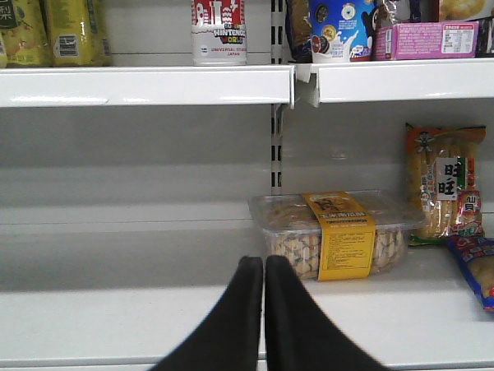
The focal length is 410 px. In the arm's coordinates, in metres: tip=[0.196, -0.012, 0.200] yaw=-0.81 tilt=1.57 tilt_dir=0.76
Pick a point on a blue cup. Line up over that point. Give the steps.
Blue cup: pixel (341, 28)
Where the gripper would land: below the picture
Gap right in the picture: about 0.088 m
Gap up in the picture: about 0.378 m
Picture right, in the arm's axes = (cos(yaw), sin(yaw)) = (cos(-0.81), sin(-0.81)) = (0.689, -0.724)
Picture up, in the arm's axes = (-sin(yaw), cos(yaw)) = (0.724, 0.689)
Move = gap right * picture right + gap up * picture up = 0.088 * (0.689, -0.724) + 0.378 * (0.724, 0.689) = (0.334, 0.197) m
Target = tip + move = (0.196, -0.012) + (0.334, 0.197) = (0.530, 0.185) m
Distance to move = sqrt(0.334^2 + 0.197^2) = 0.388 m
Lined up before moving (within 0.02 m)? 0.388 >= 0.02, so no
